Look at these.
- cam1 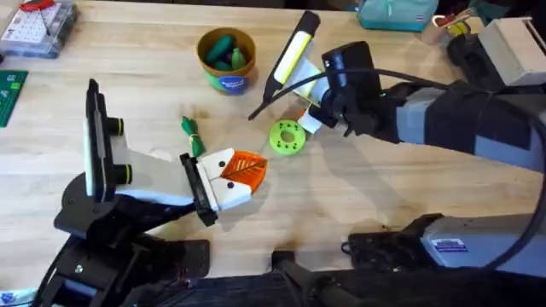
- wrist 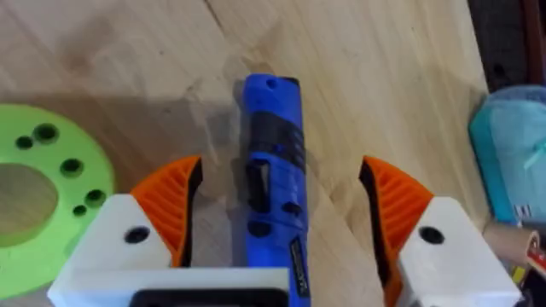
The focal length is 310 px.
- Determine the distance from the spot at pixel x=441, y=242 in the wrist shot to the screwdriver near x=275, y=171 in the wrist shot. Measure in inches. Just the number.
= 4.2
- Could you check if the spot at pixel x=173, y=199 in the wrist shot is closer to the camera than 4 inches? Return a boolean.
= false
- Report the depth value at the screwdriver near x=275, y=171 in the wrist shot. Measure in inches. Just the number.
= 8.1
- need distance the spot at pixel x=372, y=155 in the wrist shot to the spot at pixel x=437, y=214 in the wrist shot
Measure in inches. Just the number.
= 8.2
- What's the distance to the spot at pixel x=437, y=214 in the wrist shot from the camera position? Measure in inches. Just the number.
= 5.3
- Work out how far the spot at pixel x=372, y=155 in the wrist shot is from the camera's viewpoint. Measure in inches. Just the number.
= 13.4
